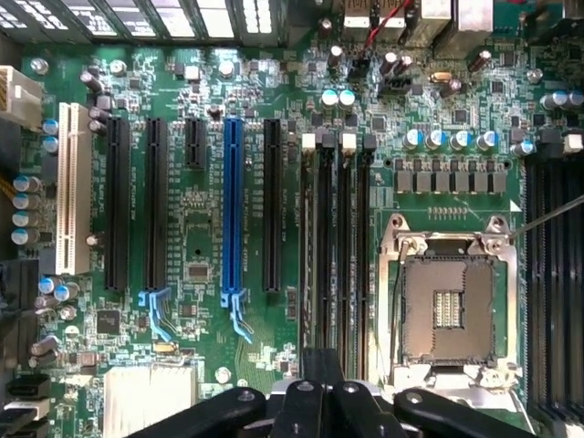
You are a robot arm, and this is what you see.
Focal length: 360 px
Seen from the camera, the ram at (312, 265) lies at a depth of 192 mm.
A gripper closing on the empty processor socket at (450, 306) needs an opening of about 48 mm.
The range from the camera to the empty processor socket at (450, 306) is 194 mm.
